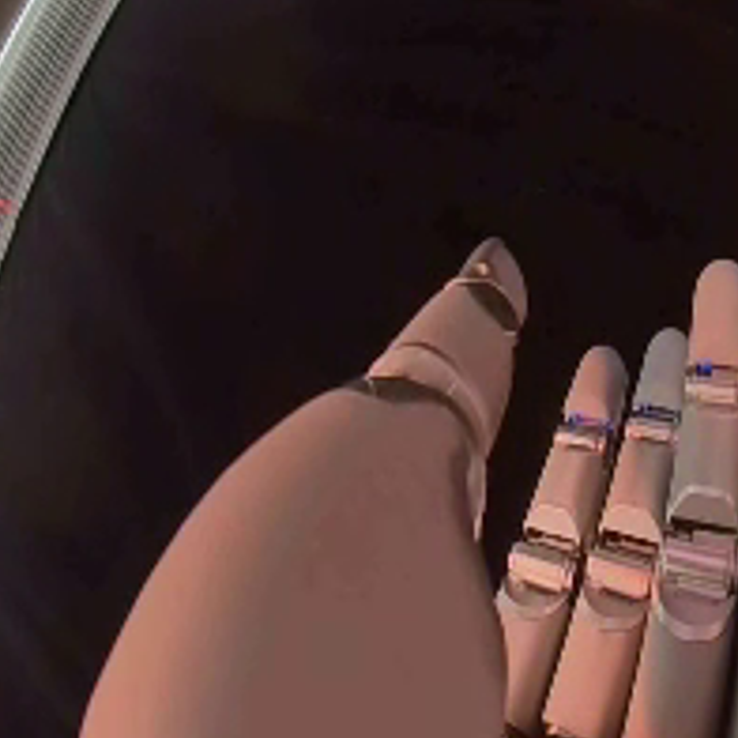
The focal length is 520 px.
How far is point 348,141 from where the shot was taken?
792 millimetres

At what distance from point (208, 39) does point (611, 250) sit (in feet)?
2.91

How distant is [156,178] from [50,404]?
0.42 metres

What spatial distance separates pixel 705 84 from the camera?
581 millimetres

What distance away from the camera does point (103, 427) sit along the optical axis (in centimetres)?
88.8

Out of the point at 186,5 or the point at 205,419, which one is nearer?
the point at 205,419

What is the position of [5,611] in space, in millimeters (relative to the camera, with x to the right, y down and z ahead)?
(-812, 395, 922)

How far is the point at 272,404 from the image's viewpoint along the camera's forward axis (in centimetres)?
74.7

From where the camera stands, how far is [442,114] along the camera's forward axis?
0.74 metres

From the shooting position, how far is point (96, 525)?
2.808 ft

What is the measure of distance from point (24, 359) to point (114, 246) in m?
0.33

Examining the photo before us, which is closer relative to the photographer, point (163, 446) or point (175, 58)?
point (163, 446)

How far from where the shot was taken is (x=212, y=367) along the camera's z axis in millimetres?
807

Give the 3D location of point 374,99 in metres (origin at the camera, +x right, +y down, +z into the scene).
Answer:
(0.003, -0.347, 0.792)

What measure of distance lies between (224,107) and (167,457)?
528 millimetres

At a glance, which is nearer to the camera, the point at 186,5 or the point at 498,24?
the point at 498,24

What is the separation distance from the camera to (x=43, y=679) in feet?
2.79

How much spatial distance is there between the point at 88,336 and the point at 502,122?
0.82 meters

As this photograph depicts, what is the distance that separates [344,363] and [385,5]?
52.4cm

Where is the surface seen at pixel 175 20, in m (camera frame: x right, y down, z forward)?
(-0.465, -0.658, 1.083)

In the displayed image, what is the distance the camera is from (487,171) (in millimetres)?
688
